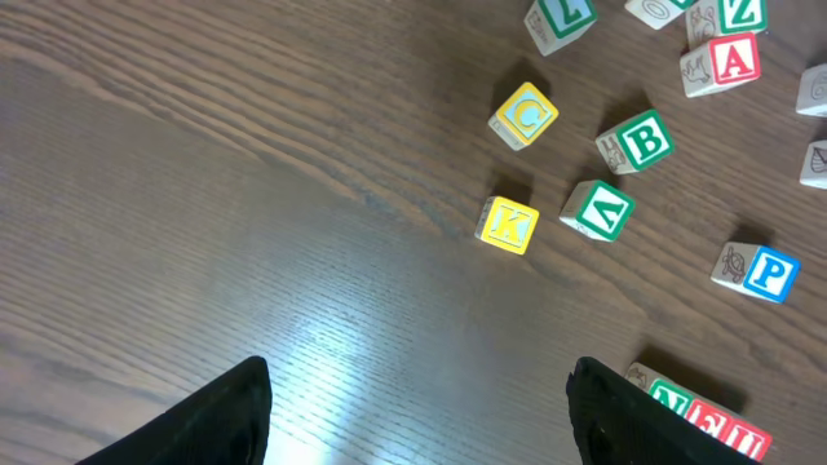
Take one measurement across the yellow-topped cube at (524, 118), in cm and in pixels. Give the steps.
Real size ≈ 2.9 cm
Edge pixels: (507, 101), (540, 134)
Size in pixels = √((540 − 507)² + (134 − 101)²) = 47 px
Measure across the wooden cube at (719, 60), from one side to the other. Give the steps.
Real size ≈ 3.2 cm
Edge pixels: (715, 39), (725, 89)
Size in pixels = √((725 − 715)² + (89 − 39)²) = 51 px
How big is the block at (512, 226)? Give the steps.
Real size ≈ 3.4 cm
Edge pixels: (481, 214), (532, 234)
Size in pixels = √((532 − 481)² + (234 − 214)²) = 55 px
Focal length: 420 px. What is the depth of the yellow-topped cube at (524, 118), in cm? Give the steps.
Distance from the camera = focal length × real size / size in pixels = 420 × 2.9 / 47 = 25.9 cm
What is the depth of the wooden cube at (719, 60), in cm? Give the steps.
Distance from the camera = focal length × real size / size in pixels = 420 × 3.2 / 51 = 26.4 cm
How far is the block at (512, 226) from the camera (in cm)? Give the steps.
Distance from the camera = focal length × real size / size in pixels = 420 × 3.4 / 55 = 26.0 cm
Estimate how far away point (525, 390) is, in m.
0.30
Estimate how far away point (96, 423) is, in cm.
30.4
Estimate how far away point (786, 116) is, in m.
0.29
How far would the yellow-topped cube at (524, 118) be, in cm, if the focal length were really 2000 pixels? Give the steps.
Distance from the camera = focal length × real size / size in pixels = 2000 × 2.9 / 47 = 123.4 cm
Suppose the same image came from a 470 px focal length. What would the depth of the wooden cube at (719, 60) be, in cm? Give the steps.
Distance from the camera = focal length × real size / size in pixels = 470 × 3.2 / 51 = 29.5 cm
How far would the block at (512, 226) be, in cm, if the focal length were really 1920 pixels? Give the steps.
Distance from the camera = focal length × real size / size in pixels = 1920 × 3.4 / 55 = 118.7 cm
